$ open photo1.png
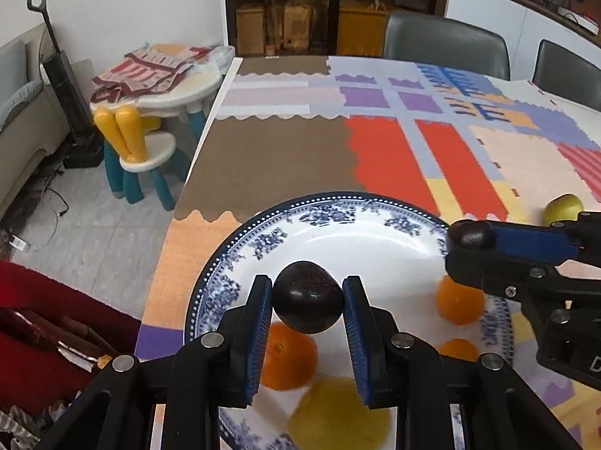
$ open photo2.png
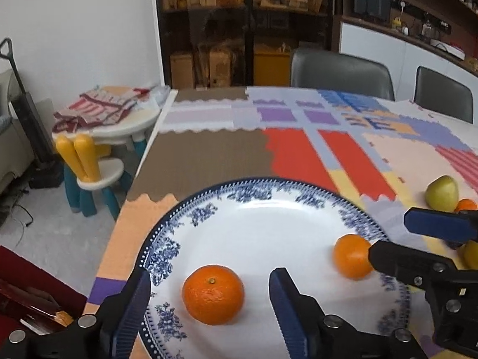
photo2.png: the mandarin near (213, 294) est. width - 4.0cm
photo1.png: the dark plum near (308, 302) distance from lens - 10.8cm
